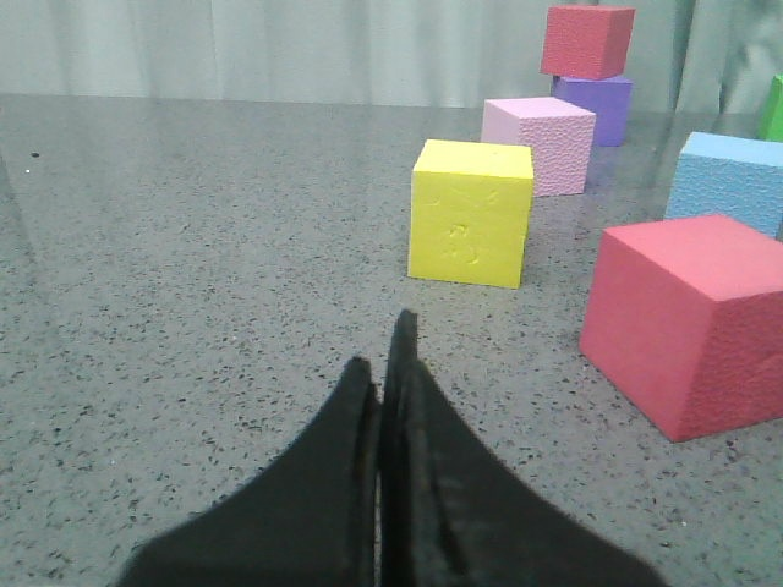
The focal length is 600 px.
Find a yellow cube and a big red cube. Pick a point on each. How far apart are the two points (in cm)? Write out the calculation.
Yellow cube: at (471, 212), depth ~ 30.4 cm
Big red cube: at (694, 321), depth ~ 20.2 cm
Gap in the image plane ~ 7.6 cm
Depth gap = 30.4 - 20.2 = 10.2 cm
Distance = sqrt(gap in the image plane**2 + depth gap**2) = sqrt(7.6**2 + 10.2**2) = 12.7 cm
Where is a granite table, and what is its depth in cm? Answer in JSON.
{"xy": [185, 245], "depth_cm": 35.9}
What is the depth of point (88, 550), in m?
0.173
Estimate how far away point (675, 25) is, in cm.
68.8
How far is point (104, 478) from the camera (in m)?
0.197
